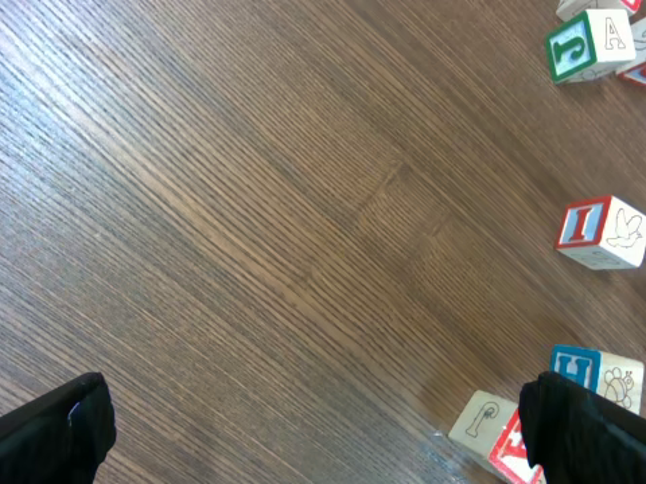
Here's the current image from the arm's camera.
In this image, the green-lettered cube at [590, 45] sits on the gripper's right.
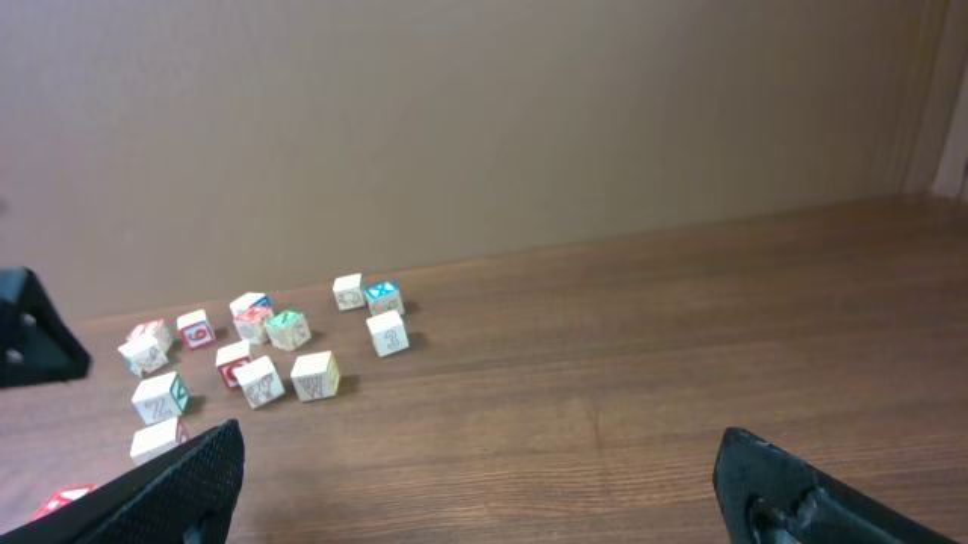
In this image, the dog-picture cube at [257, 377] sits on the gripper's left.
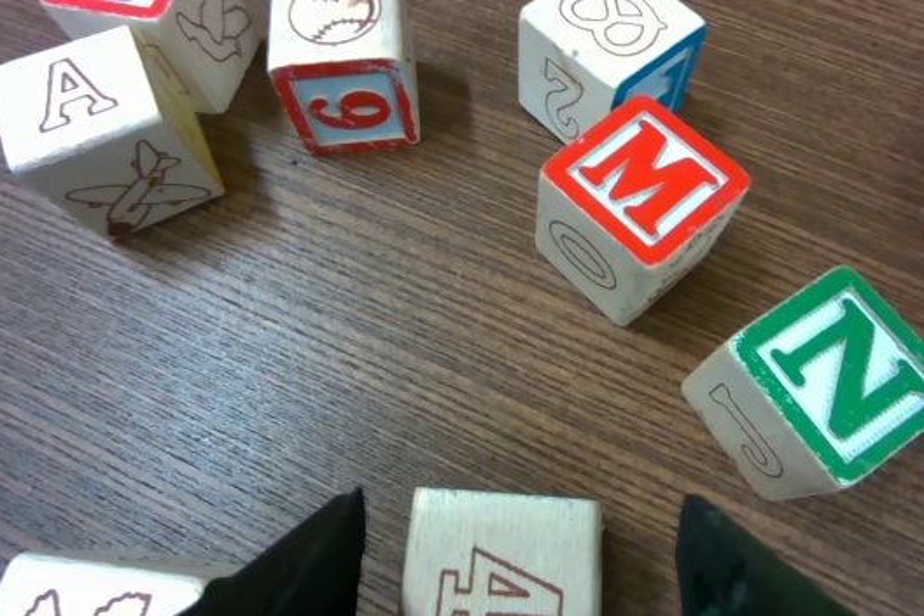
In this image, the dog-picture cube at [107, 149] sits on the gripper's left.
